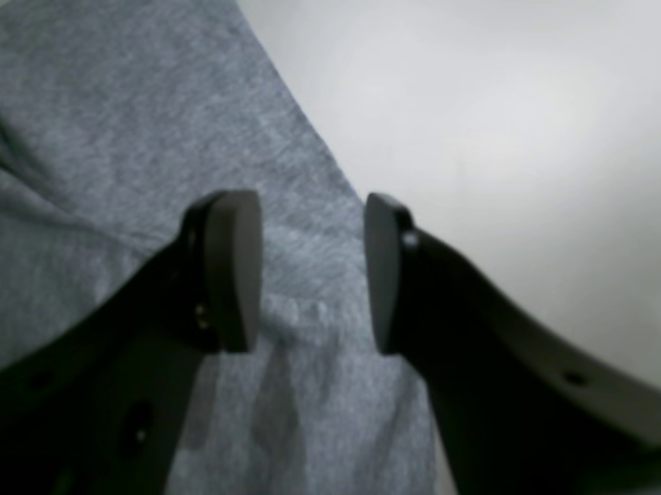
I'm trying to figure out if pixel (345, 209) or pixel (476, 450) is closer to the camera. Which? Format: JSON

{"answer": "pixel (476, 450)"}

I'm trying to figure out if pixel (573, 139) or pixel (146, 82) is closer to the camera. Which? Format: JSON

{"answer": "pixel (146, 82)"}

I'm trying to figure out if pixel (615, 430) or pixel (12, 59) is closer to the camera. Which? Format: JSON

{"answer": "pixel (615, 430)"}

Roughly how far is pixel (345, 209) from pixel (476, 450) in the actual scene in cm? Format: JSON

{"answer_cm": 17.1}

Depth estimate for pixel (376, 124), please. [cm] Format: JSON

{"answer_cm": 23.5}

